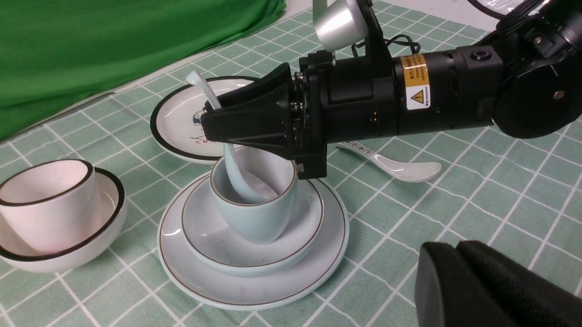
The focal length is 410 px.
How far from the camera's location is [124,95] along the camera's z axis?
1.959ft

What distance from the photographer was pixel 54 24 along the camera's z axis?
1.713 feet

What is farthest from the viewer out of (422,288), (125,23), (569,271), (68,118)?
(125,23)

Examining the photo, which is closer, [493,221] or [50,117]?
[493,221]

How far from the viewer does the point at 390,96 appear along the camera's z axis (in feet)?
0.898

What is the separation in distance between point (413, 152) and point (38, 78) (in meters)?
0.484

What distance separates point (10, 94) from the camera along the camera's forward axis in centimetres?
50.8

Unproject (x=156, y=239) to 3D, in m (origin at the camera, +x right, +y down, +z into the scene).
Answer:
(-0.133, 0.069, 0.402)

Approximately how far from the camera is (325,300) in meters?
0.352

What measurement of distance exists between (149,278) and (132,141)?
21.3 centimetres

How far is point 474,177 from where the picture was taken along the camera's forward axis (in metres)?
0.465

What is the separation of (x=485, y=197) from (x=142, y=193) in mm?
370

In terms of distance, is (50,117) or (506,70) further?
(50,117)

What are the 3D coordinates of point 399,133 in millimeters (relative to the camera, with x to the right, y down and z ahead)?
(77, -25, 294)

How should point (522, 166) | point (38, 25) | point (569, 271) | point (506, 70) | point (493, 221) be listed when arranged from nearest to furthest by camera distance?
point (506, 70), point (569, 271), point (493, 221), point (522, 166), point (38, 25)

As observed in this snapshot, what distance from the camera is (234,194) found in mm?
350

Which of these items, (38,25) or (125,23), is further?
(125,23)

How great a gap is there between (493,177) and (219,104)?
1.076 feet

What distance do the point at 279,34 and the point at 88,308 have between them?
0.565 meters

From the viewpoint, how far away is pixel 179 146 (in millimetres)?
494

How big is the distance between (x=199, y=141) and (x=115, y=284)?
0.201 meters

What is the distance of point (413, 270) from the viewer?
0.372 meters

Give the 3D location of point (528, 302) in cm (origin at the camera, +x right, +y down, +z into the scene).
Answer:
(4.7, 2.7, 8.3)
